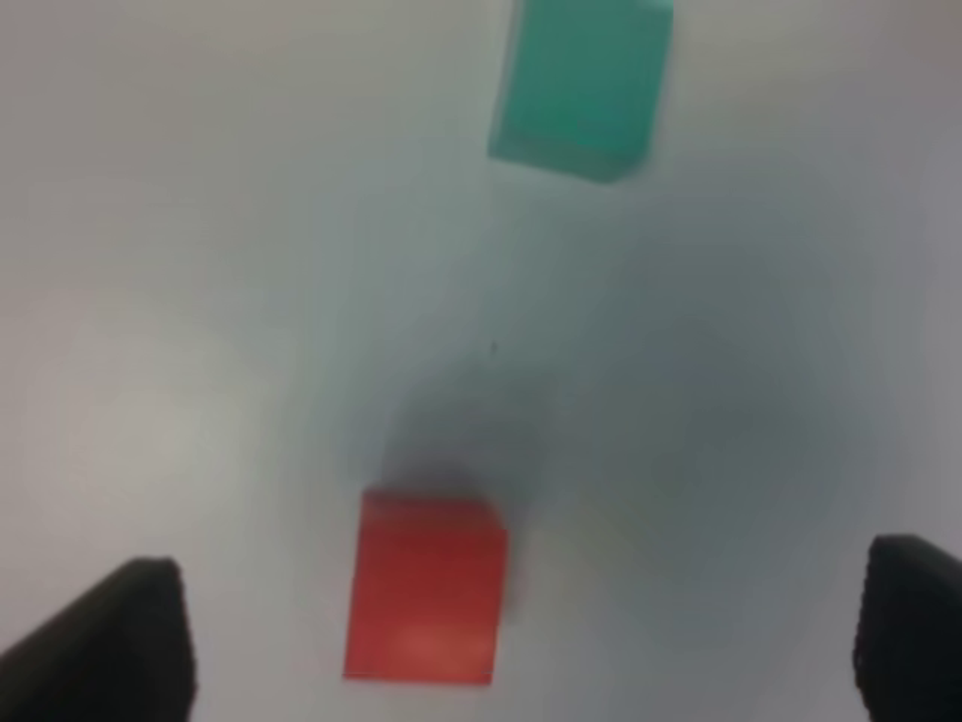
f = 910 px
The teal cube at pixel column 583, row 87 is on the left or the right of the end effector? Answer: I'd say right.
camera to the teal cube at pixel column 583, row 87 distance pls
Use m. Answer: Depth: 0.246 metres.
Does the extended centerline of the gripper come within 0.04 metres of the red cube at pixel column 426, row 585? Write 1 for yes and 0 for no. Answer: 0
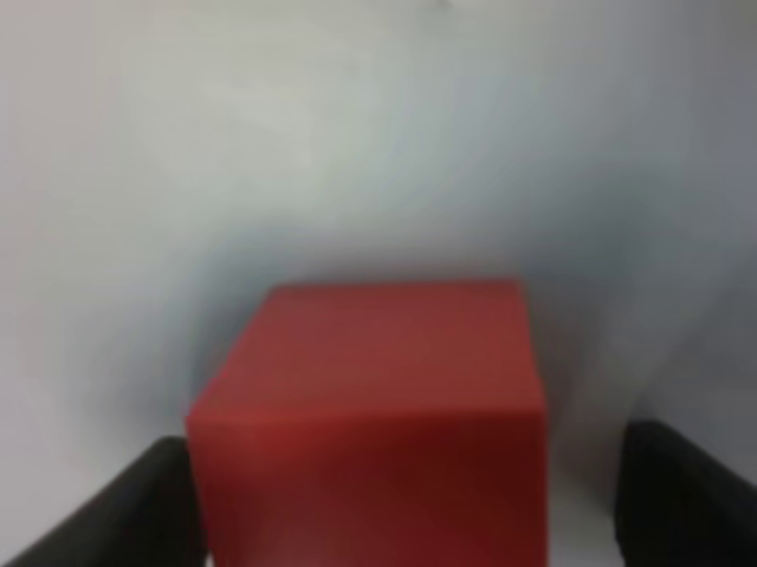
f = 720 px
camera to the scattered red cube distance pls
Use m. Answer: Depth: 0.077 metres.
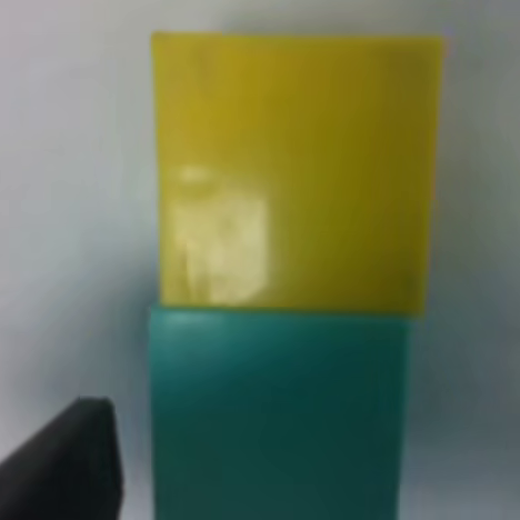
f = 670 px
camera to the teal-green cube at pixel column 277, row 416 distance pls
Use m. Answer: Depth: 0.108 metres.
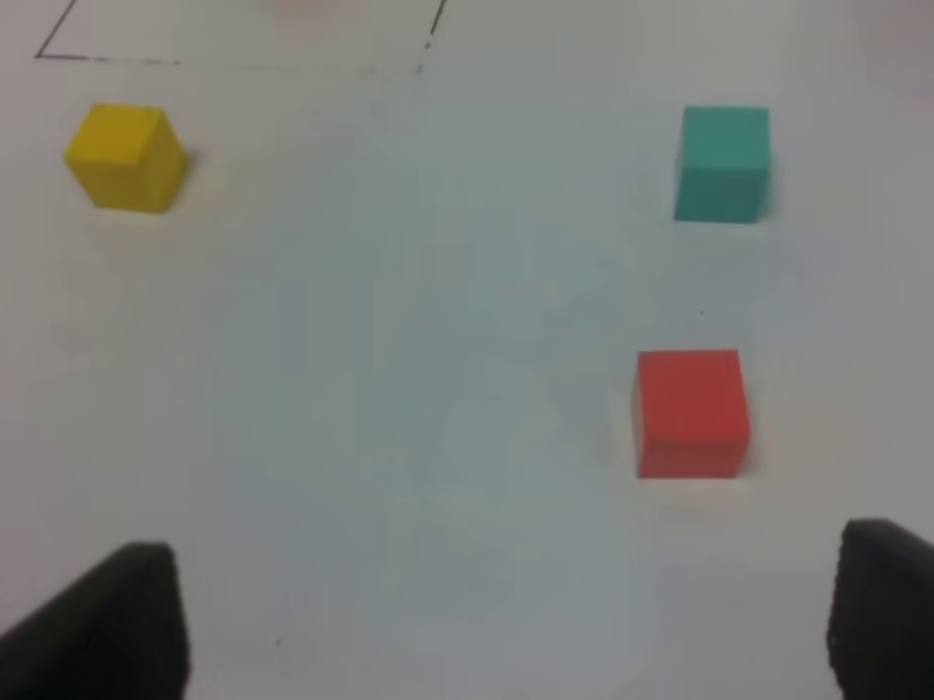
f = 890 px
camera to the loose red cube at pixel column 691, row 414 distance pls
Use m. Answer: Depth: 0.353 metres.
